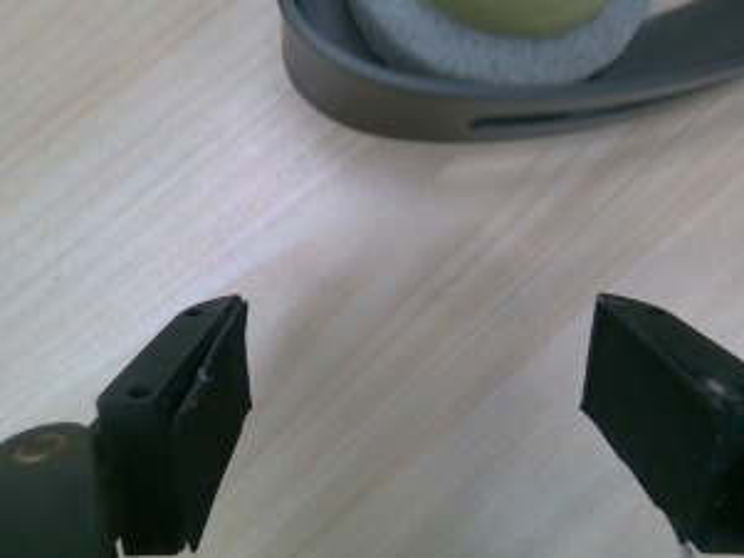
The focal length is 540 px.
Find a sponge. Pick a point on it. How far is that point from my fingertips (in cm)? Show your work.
Where the fingertips would meet: at (411, 332), depth ~ 11.4 cm
Sponge: at (426, 43), depth ~ 12.7 cm
Ahead = object depth - fingertip depth = 12.7 - 11.4 = 1.3 cm
Right of the fingertips ~ 0.5 cm
Down from the fingertips ~ -6.8 cm
Distance = sqrt(ahead**2 + right**2 + down**2) = sqrt(1.3**2 + 0.5**2 + (-6.8)**2) = 6.9 cm
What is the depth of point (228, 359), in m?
0.090
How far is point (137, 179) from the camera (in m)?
0.146
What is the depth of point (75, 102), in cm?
14.3
